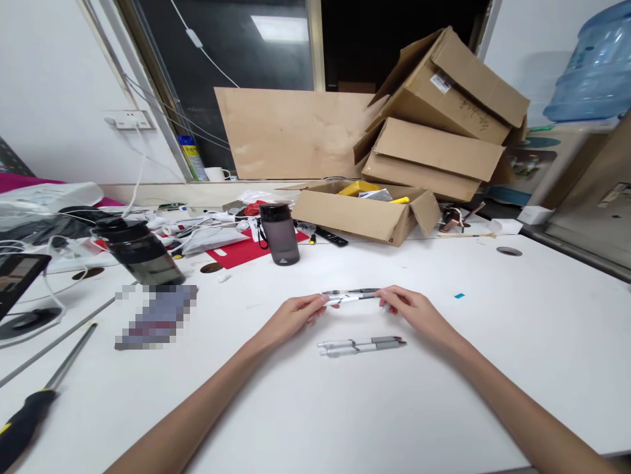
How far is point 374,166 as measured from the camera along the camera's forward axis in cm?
76.7

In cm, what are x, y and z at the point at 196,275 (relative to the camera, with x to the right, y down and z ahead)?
(-30.4, 13.2, 60.3)

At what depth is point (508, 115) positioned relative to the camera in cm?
60.8

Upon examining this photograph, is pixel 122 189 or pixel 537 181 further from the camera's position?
pixel 122 189

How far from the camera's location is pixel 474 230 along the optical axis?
2.324ft

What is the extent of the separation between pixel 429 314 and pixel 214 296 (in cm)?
46.2

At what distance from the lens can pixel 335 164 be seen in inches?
43.11

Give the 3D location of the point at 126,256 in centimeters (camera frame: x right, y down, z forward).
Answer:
(-37.2, 5.1, 48.4)

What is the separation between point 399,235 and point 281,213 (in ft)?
1.23

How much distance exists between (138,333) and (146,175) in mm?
1023

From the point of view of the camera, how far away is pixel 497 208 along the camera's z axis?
2.977 feet

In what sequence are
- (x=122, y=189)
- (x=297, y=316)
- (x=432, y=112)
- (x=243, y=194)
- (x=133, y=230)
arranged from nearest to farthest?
(x=297, y=316) → (x=133, y=230) → (x=432, y=112) → (x=243, y=194) → (x=122, y=189)

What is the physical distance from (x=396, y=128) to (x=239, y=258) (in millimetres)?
796

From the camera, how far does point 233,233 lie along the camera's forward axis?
74.5 centimetres

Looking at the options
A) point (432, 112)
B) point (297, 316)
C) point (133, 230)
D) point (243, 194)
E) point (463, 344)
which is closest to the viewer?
point (463, 344)

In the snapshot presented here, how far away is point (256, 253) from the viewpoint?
0.69 m

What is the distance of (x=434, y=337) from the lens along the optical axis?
0.908 ft

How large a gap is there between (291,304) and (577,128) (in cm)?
113.0

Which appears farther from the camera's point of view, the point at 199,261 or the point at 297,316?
the point at 199,261

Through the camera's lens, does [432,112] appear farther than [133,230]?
Yes

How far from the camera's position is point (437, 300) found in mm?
423

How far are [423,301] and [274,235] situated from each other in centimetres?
38.8

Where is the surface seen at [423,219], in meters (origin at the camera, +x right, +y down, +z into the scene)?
(0.330, -0.070, 0.578)
